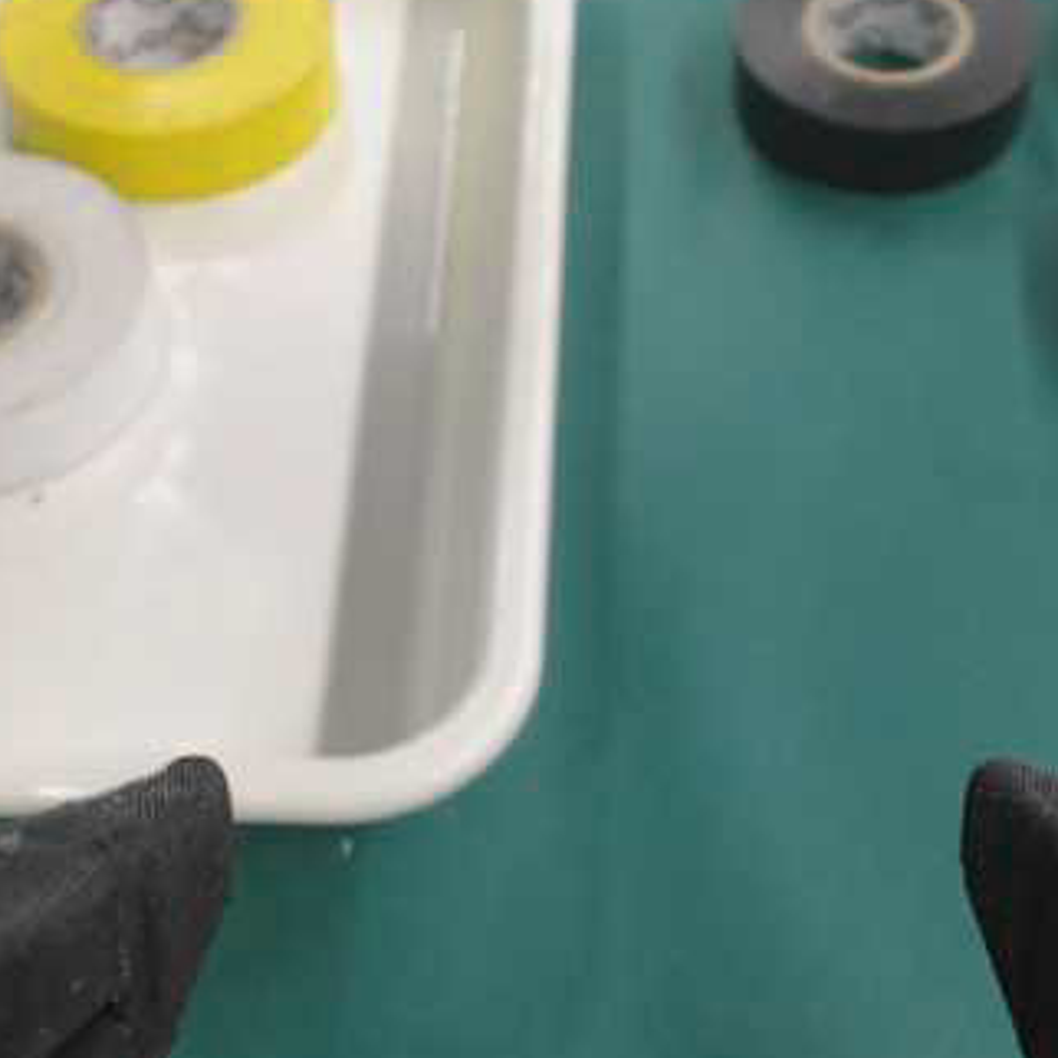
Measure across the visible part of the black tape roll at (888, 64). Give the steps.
Actual span: about 6.4 cm
Opposite edges: (740, 70), (1033, 70)
Span in pixels = 1033 - 740 = 293 px
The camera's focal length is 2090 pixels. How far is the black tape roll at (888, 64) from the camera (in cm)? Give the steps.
Distance = focal length * actual span / span in pixels = 2090 * 6.4 / 293 = 45.7 cm
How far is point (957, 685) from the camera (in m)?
0.388
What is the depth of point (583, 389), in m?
0.428
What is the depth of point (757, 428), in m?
0.422
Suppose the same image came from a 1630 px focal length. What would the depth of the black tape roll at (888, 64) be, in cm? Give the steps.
Distance = focal length * actual span / span in pixels = 1630 * 6.4 / 293 = 35.6 cm
